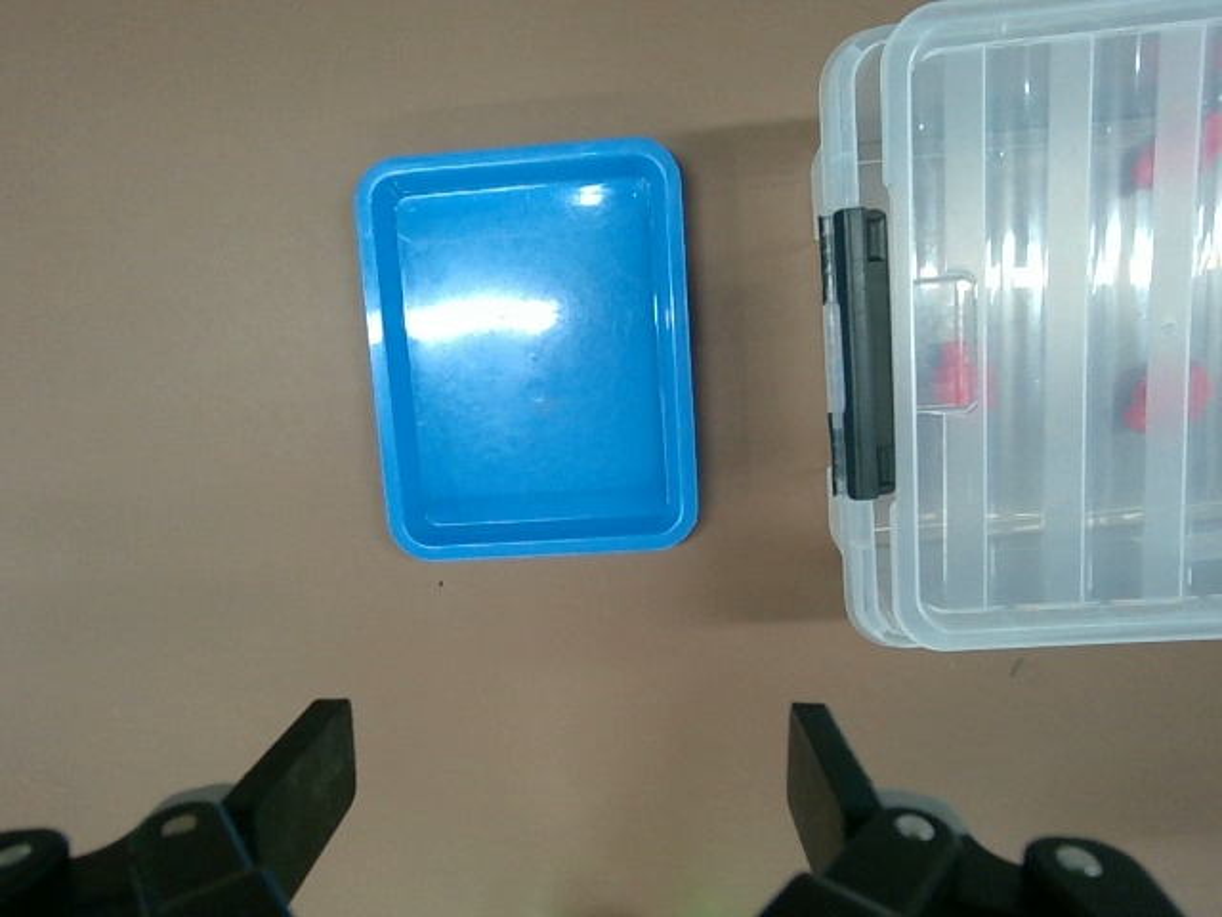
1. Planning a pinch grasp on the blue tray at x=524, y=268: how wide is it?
10.3 inches
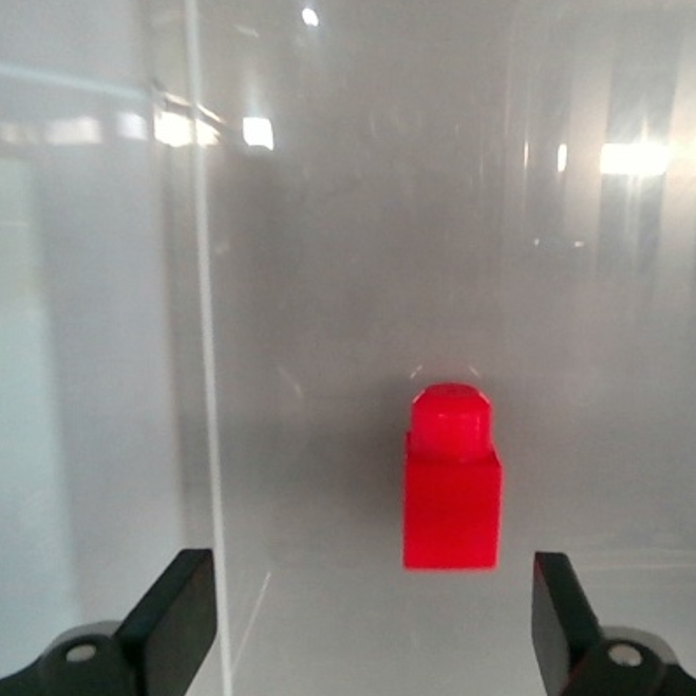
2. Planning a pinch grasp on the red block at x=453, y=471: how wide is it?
1.2 inches
